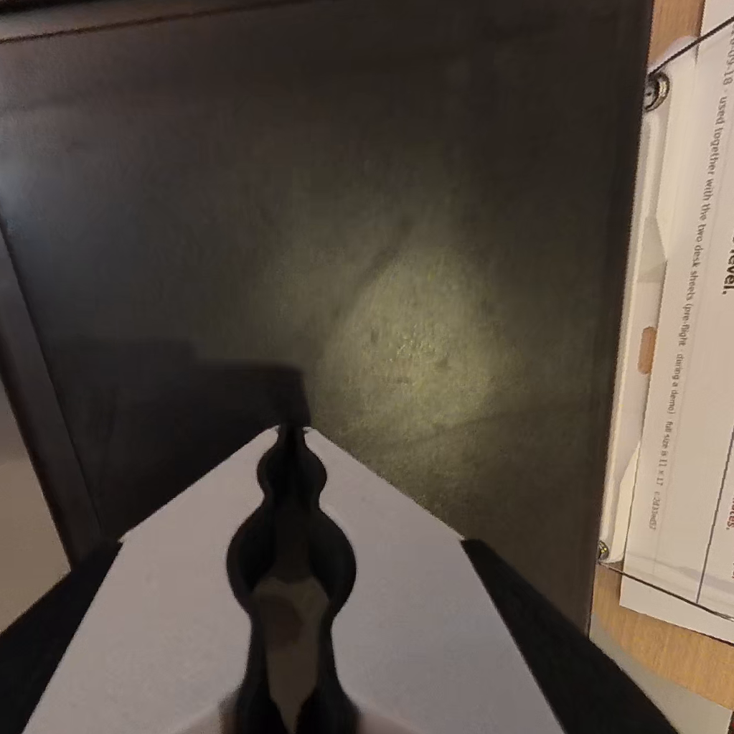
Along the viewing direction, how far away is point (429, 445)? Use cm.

16.2 cm.

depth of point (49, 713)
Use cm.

5.7 cm.

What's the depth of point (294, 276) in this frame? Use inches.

It's roughly 5.7 in from the lens.

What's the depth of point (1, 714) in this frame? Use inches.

Somewhere near 2.2 in.

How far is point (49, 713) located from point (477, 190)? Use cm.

Approximately 13.7 cm.

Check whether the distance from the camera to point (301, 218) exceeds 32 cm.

No.

